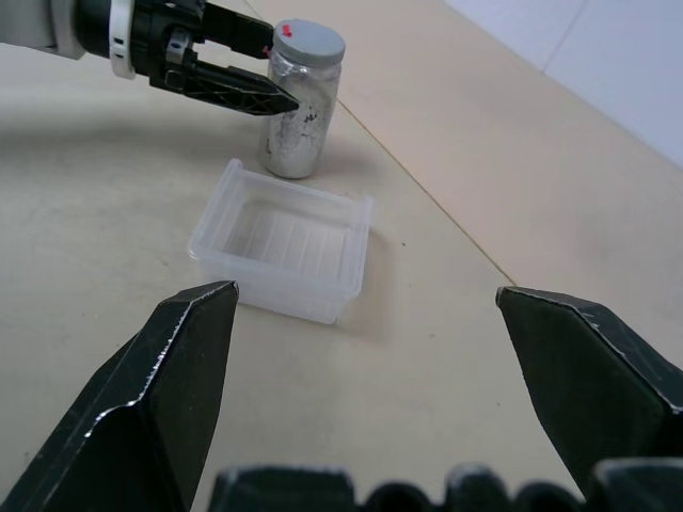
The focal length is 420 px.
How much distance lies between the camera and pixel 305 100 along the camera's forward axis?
30.7cm

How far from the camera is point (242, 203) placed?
327 mm

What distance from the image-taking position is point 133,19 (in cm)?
26.4

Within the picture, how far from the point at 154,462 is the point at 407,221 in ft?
1.05

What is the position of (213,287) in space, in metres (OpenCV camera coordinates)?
(-0.026, 0.007, 0.091)

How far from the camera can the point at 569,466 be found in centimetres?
7.7

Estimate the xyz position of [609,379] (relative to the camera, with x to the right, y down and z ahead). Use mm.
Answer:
(44, 20, 66)

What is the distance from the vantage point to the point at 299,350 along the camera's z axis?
10.16 inches

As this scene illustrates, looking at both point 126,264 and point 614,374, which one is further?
point 126,264

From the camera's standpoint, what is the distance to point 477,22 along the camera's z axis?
0.77m

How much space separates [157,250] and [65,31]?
0.500 feet

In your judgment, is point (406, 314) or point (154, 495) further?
point (406, 314)

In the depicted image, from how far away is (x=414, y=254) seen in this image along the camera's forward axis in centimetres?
33.7

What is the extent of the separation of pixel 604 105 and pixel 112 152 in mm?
682

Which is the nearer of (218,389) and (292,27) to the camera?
(218,389)

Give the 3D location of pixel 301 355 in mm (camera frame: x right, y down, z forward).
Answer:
(-21, 61, 256)

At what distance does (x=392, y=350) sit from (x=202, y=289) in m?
0.20

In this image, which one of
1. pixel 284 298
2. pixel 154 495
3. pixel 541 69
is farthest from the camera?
pixel 541 69

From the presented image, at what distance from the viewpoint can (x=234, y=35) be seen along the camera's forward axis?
32.6 centimetres

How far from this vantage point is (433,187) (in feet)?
1.33

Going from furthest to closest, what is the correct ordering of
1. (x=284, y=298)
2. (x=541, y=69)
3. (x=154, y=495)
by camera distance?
(x=541, y=69), (x=284, y=298), (x=154, y=495)

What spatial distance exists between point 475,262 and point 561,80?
0.51 metres

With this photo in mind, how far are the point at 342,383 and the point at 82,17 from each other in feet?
0.92
